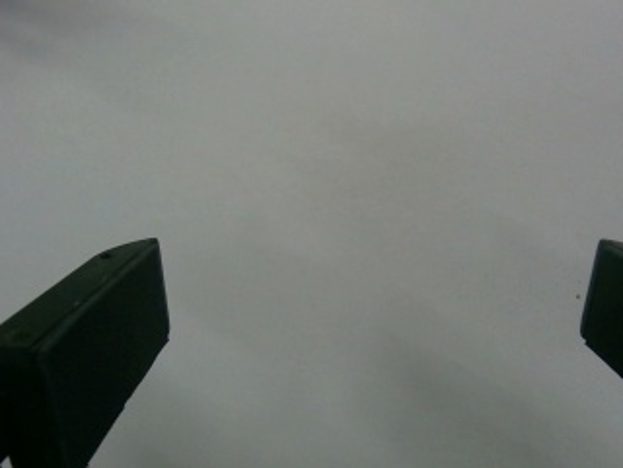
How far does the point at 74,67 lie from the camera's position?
0.248 meters

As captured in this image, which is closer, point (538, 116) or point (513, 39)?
point (538, 116)

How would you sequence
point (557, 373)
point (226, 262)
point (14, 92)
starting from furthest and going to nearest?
point (14, 92) > point (226, 262) > point (557, 373)

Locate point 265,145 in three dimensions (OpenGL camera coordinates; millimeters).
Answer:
(-21, 42, -202)

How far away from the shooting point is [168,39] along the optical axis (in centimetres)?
25.0

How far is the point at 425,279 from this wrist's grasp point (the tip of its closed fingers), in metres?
0.058

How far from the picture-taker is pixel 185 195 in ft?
0.640

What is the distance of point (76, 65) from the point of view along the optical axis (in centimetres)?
24.9

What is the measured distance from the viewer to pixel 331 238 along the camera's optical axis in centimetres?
17.5

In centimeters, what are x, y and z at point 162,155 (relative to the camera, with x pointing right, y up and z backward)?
(-7.2, 3.8, -20.9)

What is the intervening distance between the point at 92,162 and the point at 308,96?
0.365 ft

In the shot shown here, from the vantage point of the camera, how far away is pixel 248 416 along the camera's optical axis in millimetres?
148

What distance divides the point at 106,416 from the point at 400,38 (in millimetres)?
220

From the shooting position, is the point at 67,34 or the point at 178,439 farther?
the point at 67,34

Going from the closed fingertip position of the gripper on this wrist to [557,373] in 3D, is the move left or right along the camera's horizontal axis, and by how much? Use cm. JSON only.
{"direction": "right", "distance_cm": 6.9}

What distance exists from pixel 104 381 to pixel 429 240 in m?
0.128

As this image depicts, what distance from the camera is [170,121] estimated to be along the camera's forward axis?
0.218 meters

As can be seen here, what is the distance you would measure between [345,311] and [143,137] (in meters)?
0.136

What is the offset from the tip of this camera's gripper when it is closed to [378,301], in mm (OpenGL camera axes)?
(11, -19, -48)

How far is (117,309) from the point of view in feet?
0.247

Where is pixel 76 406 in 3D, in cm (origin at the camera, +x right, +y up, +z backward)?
(-3.5, -2.6, -6.5)

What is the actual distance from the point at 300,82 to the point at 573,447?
0.192 metres

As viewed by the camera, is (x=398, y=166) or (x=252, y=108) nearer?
(x=398, y=166)

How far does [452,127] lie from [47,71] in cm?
22.9

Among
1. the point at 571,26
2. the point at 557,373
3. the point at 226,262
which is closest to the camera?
the point at 557,373

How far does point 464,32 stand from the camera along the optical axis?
22.1 cm

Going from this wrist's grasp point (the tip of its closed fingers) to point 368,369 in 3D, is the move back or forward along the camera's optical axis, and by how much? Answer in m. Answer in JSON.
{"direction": "forward", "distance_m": 0.037}
